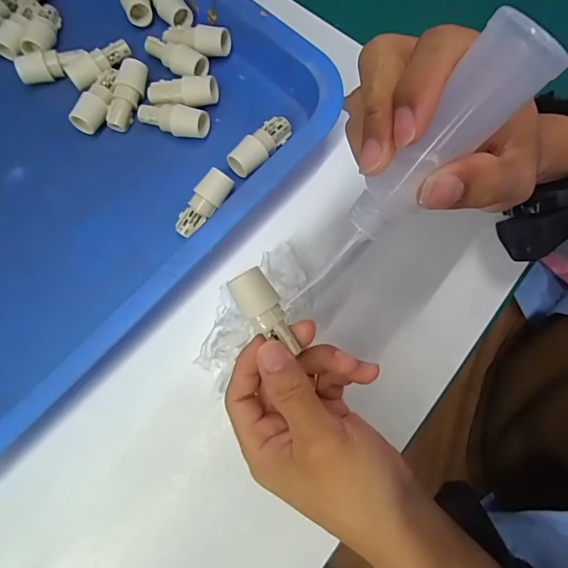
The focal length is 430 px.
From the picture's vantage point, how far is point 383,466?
20.7 centimetres

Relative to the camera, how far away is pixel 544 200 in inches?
10.58

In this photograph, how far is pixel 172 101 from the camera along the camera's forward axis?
12.71 inches

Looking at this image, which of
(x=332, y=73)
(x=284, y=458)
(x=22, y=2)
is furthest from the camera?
(x=22, y=2)

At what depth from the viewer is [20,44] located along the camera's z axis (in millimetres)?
336

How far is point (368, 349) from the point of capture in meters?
0.317

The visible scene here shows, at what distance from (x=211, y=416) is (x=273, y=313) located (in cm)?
13.1

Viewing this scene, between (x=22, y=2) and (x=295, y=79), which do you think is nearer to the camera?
(x=295, y=79)

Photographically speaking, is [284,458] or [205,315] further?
[205,315]

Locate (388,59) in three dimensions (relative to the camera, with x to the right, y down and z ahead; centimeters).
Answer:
(4.1, -8.7, 16.2)

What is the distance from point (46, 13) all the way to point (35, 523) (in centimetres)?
40.1

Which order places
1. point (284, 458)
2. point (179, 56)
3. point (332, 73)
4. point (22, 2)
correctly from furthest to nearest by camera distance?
point (22, 2)
point (179, 56)
point (332, 73)
point (284, 458)

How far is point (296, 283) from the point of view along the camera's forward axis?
1.028 feet

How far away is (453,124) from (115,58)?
0.295 meters

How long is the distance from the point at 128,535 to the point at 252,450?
15.4cm

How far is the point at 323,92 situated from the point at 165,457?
0.286 m

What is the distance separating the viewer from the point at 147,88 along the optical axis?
330 millimetres

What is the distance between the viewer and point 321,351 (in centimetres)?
24.0

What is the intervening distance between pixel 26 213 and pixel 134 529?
24.9 cm

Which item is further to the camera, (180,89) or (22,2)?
(22,2)

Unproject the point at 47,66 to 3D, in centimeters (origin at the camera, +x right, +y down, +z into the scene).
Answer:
(-19.0, -17.5, 33.6)

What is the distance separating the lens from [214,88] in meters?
0.322

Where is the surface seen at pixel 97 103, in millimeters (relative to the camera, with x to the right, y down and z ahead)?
(-142, -138, 319)
